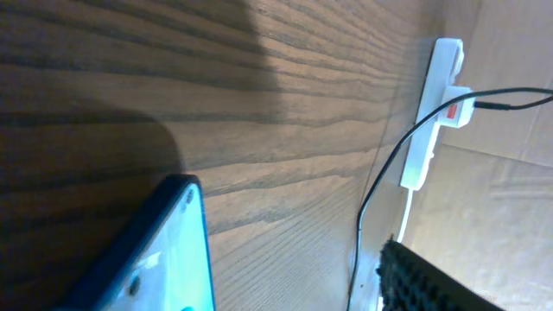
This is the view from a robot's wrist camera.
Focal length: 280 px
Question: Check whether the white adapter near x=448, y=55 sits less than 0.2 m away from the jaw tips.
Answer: no

